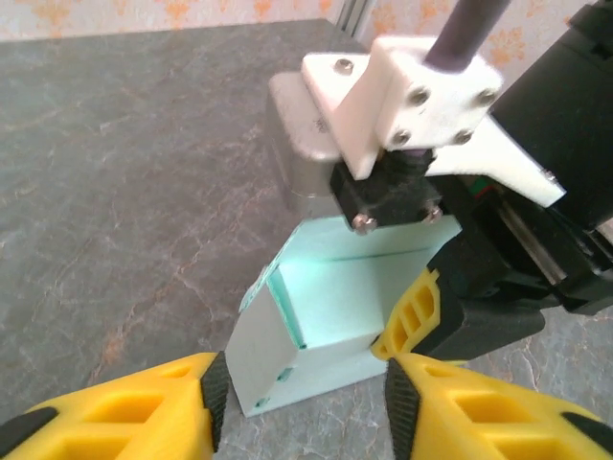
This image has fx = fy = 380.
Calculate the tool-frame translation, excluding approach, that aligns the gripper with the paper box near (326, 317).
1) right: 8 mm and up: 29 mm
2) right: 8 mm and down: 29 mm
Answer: 2) right: 8 mm and down: 29 mm
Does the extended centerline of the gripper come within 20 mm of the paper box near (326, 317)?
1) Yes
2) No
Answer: 2) No
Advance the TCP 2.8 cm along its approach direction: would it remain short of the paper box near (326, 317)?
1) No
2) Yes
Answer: 2) Yes
